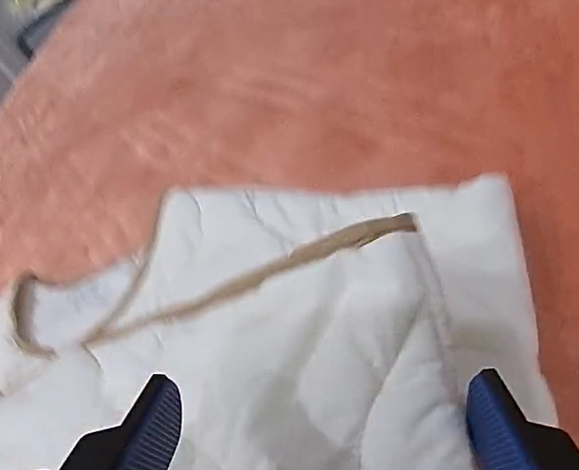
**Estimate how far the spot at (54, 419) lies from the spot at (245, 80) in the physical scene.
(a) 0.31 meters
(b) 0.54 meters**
(a)

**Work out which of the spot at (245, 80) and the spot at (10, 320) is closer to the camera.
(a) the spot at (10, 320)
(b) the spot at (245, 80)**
(a)

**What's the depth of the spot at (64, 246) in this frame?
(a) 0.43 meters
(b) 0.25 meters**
(a)

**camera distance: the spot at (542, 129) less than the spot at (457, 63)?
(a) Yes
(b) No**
(a)

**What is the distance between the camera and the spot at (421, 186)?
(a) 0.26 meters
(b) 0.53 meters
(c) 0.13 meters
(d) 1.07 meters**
(a)

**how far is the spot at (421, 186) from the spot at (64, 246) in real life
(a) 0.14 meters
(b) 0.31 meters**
(b)

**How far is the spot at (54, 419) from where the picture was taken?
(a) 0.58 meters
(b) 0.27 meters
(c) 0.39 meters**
(b)

